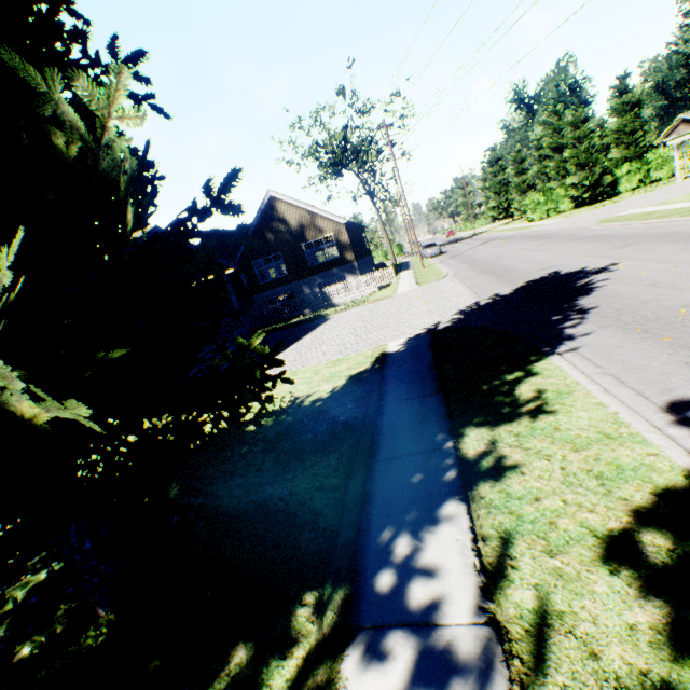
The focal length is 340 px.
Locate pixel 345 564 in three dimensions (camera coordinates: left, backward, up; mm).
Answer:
(-5, -3365, -2140)

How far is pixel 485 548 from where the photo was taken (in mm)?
3051

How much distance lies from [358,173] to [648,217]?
3745 centimetres

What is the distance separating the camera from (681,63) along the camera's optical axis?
6862 centimetres

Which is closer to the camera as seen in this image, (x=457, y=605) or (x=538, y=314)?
(x=457, y=605)

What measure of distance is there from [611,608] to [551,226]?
107ft

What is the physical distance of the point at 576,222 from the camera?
2552 centimetres

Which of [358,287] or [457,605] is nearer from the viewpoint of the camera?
[457,605]

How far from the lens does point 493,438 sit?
4.49 meters

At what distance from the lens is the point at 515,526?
10.4ft

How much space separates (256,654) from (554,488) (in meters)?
3.12

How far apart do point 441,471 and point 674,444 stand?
91.2 inches

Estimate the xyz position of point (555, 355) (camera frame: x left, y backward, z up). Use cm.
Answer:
(-376, -615, -18)

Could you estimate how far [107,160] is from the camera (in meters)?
2.26

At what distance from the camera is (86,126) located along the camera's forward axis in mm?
3871

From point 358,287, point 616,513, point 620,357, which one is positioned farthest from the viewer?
point 358,287

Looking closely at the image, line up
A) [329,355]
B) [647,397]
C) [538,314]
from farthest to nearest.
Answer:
[329,355]
[538,314]
[647,397]

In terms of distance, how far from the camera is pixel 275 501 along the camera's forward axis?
4914mm

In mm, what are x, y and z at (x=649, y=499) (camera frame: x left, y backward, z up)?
(-2635, -2984, -1338)

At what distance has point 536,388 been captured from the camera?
530 centimetres

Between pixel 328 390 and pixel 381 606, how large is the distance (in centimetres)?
585

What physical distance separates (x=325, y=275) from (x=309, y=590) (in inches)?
1121

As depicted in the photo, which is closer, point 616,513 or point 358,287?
point 616,513
